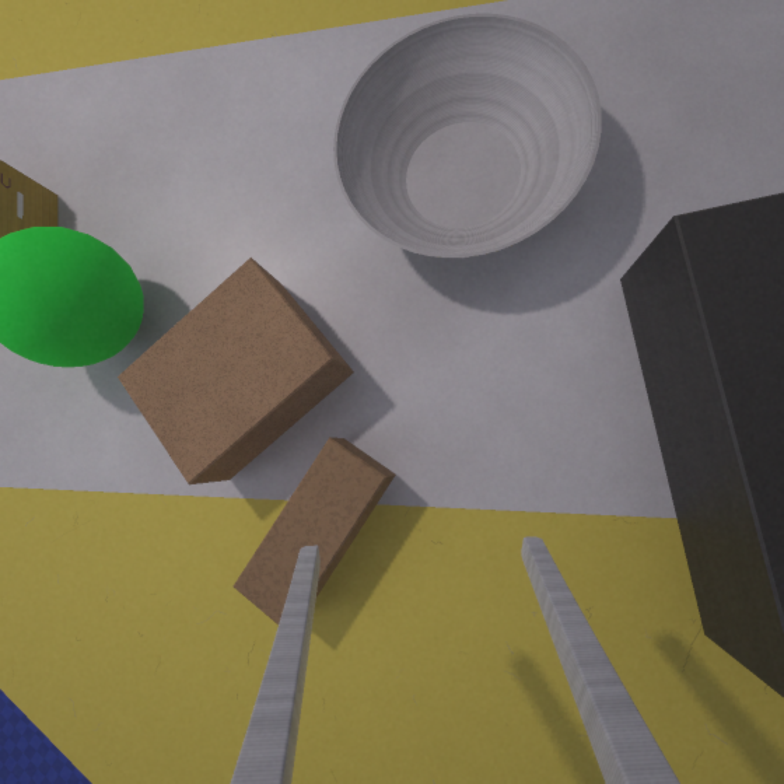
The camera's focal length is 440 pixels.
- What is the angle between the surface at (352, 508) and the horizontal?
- Roughly 0°.
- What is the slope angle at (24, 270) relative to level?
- Roughly 23°.
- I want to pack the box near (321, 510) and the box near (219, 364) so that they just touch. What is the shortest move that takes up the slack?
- Roughly 0.9 inches.
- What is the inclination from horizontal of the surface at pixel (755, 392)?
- Roughly 0°.
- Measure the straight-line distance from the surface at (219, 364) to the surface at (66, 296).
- Roughly 2.8 inches.
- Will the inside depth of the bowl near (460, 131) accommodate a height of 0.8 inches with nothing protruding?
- Yes.
